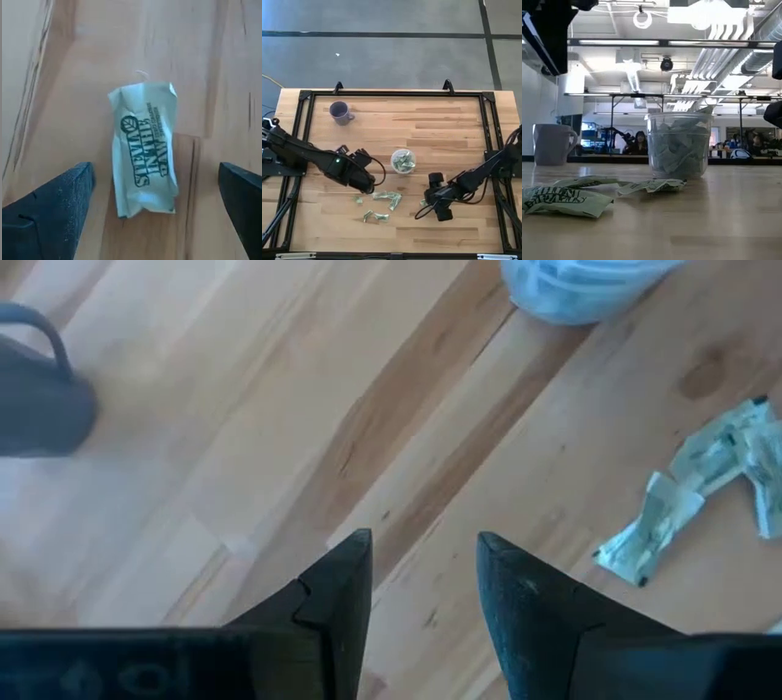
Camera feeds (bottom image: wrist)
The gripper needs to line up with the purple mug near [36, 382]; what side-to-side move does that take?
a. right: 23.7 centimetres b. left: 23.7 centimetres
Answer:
b.
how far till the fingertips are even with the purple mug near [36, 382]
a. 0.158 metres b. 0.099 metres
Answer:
a.
